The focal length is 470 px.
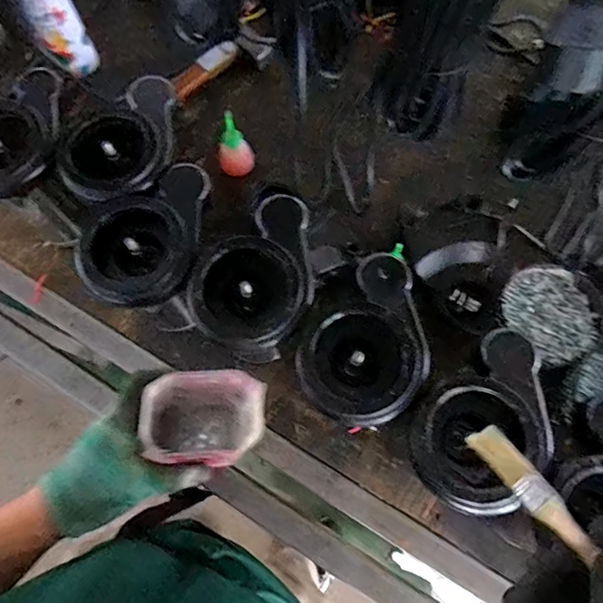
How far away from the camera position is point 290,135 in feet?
2.280

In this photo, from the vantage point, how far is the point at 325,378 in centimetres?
44.7

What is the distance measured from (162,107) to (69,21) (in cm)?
31.2

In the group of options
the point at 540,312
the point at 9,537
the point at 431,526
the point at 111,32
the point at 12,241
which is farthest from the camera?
the point at 111,32

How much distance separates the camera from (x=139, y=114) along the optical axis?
55.3 centimetres

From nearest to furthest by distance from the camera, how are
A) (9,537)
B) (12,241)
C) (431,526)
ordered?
(9,537)
(431,526)
(12,241)

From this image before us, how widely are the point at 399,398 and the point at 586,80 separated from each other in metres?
0.303

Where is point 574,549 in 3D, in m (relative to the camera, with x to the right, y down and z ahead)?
(0.167, 0.151, 0.289)

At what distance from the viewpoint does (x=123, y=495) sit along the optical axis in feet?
1.300

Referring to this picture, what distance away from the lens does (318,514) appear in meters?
1.238

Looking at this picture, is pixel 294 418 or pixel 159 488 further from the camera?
pixel 294 418

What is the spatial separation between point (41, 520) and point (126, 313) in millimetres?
320

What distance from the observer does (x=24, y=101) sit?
0.567 m

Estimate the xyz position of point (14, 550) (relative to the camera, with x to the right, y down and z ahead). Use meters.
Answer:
(-0.220, 0.192, 0.363)

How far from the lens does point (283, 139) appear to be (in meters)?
0.699

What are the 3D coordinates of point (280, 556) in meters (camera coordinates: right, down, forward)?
(-0.029, 0.355, 0.657)

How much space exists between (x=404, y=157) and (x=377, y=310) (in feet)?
1.093

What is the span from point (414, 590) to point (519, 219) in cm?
51.4

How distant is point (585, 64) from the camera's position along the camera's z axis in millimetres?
184

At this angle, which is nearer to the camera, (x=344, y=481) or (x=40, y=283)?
(x=344, y=481)

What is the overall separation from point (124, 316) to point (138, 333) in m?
0.030

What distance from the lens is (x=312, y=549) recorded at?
56.8 cm

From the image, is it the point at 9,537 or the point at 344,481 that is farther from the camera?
the point at 344,481
